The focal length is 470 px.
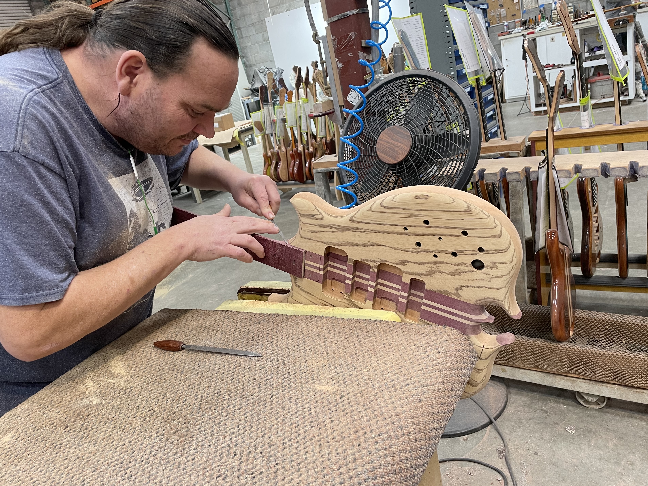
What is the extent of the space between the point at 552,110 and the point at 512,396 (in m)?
1.03

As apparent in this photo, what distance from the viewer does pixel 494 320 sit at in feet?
5.11

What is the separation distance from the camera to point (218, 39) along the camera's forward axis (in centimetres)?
84

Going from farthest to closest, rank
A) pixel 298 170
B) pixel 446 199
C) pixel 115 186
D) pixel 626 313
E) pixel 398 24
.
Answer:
pixel 298 170 > pixel 398 24 > pixel 626 313 > pixel 115 186 > pixel 446 199

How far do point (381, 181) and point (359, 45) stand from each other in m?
0.62

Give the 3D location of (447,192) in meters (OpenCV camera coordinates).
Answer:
(0.20, -0.08, 0.78)

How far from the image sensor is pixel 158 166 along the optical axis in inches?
44.1

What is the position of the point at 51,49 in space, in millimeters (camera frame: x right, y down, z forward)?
(-510, -363, 865)

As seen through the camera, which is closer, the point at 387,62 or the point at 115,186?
the point at 115,186

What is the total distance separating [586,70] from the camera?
5.84 m

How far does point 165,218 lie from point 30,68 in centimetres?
40

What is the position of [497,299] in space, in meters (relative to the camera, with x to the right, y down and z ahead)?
(0.29, 0.09, 0.79)

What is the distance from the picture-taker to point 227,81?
887 millimetres

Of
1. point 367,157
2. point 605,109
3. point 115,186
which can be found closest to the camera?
point 115,186

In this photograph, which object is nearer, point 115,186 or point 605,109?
point 115,186

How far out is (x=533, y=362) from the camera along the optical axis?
1.59 meters

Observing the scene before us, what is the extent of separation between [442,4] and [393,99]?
99.9 inches

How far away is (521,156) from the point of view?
213 centimetres

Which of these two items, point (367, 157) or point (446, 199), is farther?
point (367, 157)

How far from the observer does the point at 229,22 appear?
939 mm

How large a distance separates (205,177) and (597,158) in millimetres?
1364

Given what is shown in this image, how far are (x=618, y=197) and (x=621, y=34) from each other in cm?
575

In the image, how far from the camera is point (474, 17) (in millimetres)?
2610
